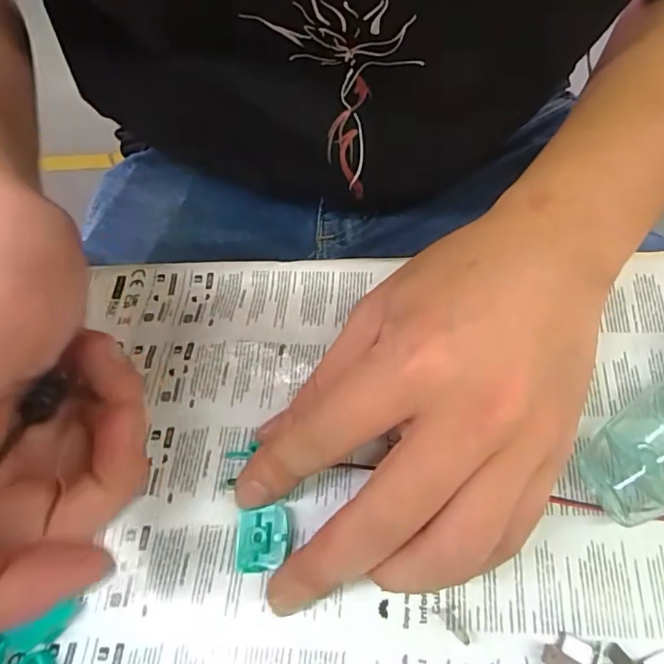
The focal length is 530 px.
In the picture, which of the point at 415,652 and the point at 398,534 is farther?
the point at 415,652

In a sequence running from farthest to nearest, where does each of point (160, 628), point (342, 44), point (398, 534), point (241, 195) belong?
1. point (241, 195)
2. point (342, 44)
3. point (160, 628)
4. point (398, 534)

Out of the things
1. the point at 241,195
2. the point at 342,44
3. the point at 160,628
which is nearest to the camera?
the point at 160,628

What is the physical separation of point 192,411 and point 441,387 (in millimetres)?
120

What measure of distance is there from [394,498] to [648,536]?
96 millimetres

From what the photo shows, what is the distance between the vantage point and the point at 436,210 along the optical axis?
338mm

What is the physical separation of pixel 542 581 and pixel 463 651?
0.034 m

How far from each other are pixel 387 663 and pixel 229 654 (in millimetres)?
52

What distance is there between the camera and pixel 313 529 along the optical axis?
0.211 meters

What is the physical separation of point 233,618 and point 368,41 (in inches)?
9.30

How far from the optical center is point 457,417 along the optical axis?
0.153m

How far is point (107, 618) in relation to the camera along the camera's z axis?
8.39 inches

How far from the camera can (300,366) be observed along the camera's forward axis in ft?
0.762

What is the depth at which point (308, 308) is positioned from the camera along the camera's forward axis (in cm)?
24.4

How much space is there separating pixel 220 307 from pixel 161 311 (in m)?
0.028

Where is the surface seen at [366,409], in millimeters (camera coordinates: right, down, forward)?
(11, 22, 166)

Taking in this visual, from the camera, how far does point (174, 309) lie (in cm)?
25.5

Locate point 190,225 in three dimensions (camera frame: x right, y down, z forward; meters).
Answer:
(-0.093, -0.074, 0.366)

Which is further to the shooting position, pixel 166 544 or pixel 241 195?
pixel 241 195

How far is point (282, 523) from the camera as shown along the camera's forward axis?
0.208m

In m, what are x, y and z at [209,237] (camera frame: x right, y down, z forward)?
(-0.079, -0.066, 0.362)

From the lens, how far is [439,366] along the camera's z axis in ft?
0.495

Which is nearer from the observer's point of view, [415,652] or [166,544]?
[415,652]
